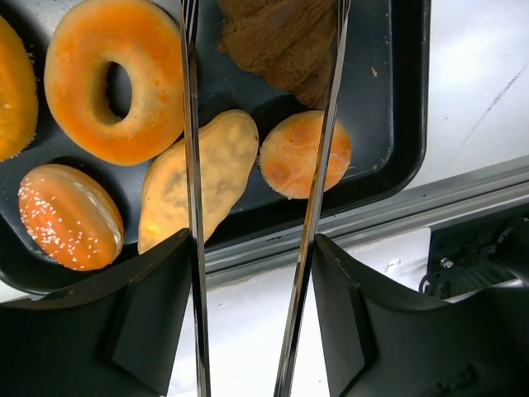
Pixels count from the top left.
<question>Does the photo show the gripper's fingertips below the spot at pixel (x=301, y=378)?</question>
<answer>no</answer>
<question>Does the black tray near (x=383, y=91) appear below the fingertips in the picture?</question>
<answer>no</answer>
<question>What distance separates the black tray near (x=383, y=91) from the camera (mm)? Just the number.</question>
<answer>251</answer>
